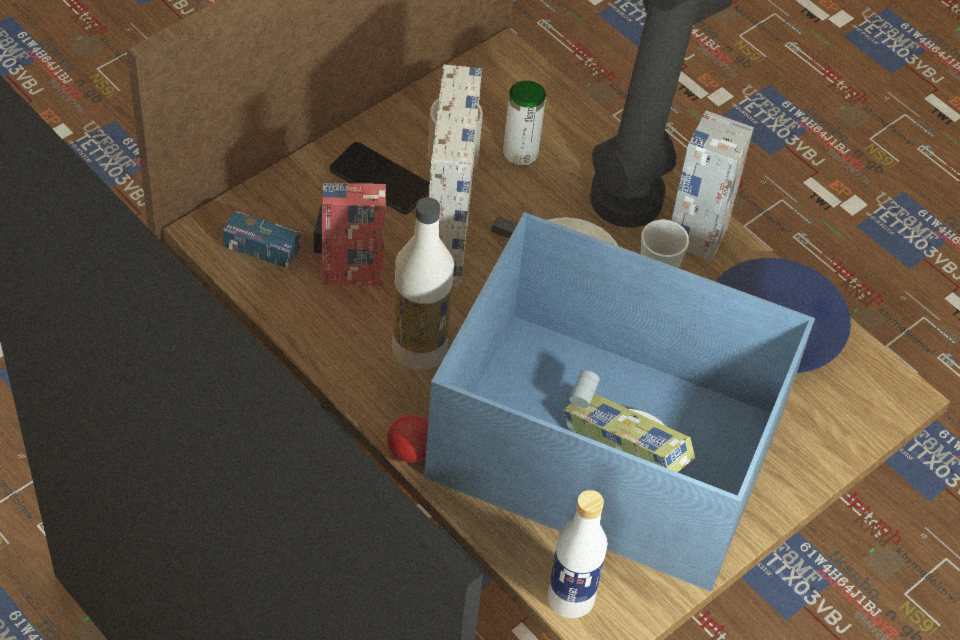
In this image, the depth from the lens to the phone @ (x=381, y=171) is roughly two hundred eighty-two centimetres.
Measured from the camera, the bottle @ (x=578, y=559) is two hundred thirty centimetres away.
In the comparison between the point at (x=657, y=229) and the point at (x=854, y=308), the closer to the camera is the point at (x=657, y=229).
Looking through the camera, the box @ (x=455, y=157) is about two hundred fifty-one centimetres away.
